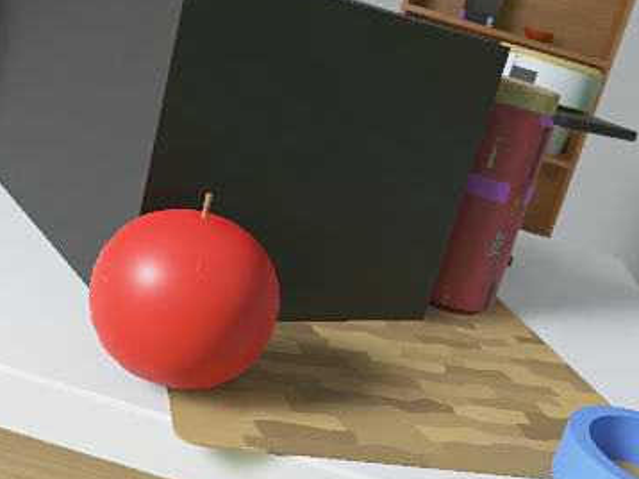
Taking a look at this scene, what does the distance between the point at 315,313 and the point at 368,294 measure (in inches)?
1.44

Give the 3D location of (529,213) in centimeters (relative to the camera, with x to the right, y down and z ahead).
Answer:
(60.8, -7.4, 254.6)

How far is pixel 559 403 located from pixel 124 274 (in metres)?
0.255

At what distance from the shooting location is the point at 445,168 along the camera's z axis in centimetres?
50.7

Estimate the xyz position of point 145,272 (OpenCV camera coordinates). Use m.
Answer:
(-0.067, 0.013, 0.343)

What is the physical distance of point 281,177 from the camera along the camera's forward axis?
447 millimetres

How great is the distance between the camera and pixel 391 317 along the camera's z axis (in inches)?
20.80

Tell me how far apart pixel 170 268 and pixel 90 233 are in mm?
133

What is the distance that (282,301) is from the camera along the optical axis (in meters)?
0.478

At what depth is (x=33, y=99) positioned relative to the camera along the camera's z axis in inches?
21.20

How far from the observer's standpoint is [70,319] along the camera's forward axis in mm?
420

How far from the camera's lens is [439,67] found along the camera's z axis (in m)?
0.477

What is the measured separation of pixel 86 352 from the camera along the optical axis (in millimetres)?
391
